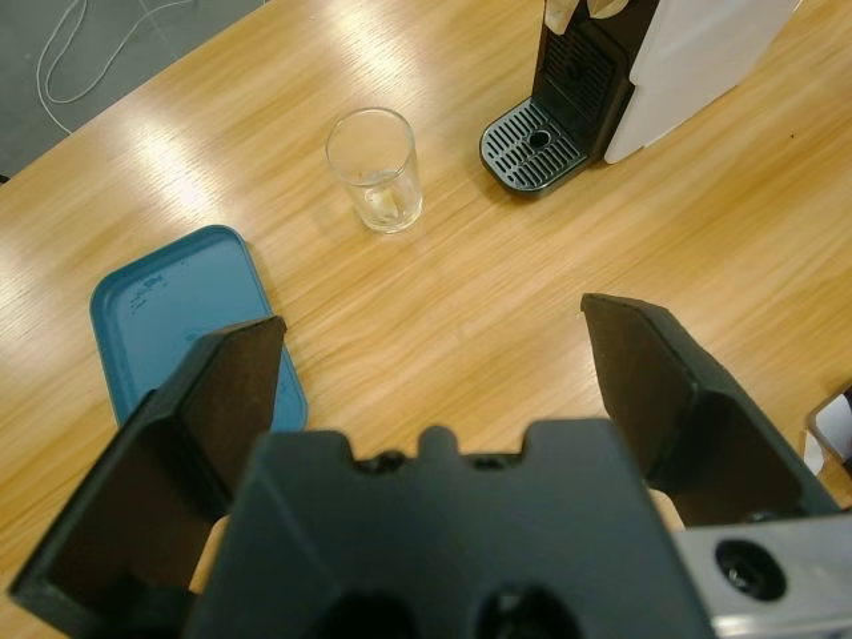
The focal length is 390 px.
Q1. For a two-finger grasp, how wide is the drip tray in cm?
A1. 8.3

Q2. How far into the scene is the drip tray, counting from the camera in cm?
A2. 36.4

